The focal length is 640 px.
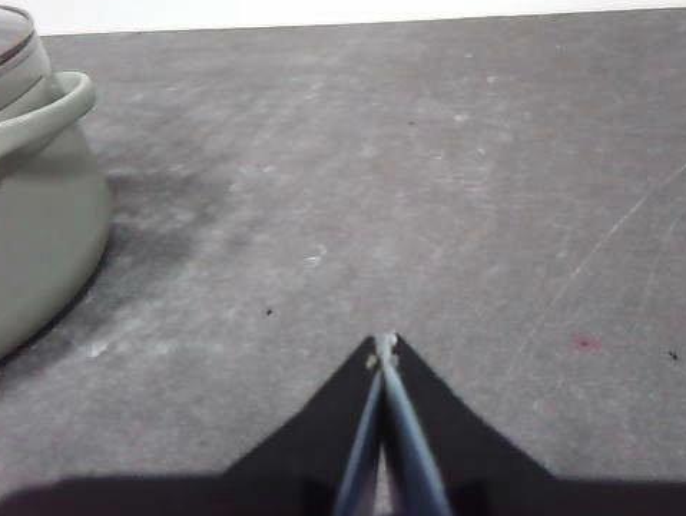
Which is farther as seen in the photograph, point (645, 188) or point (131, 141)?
point (131, 141)

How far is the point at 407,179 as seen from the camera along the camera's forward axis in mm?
438

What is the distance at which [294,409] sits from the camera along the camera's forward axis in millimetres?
289

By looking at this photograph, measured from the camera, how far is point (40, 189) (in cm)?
31.7

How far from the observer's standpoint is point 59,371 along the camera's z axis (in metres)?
0.332

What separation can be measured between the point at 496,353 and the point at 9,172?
234mm

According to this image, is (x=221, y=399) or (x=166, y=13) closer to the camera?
(x=221, y=399)

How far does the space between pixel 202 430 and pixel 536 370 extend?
0.147m

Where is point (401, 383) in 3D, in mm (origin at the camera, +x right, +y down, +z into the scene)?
(10, 20, 106)

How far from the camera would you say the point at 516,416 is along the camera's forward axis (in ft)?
0.871

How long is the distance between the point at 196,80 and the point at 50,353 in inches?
15.53

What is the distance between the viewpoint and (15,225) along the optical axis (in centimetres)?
30.7

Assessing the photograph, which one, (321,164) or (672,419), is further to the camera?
(321,164)

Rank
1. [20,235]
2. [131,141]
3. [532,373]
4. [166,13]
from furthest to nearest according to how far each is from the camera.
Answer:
[166,13], [131,141], [20,235], [532,373]

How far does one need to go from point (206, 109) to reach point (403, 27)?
0.266 meters

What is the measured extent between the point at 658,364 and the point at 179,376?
0.217m

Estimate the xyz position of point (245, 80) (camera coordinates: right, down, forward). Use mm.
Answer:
(-97, -177, 646)

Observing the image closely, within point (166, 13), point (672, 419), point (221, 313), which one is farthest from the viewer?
point (166, 13)

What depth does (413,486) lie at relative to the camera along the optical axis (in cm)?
9.5

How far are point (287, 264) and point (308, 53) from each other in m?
0.385

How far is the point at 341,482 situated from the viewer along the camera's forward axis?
82 mm

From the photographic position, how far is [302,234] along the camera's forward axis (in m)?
0.401

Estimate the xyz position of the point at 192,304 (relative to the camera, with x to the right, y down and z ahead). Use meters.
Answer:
(-0.082, 0.025, 0.360)
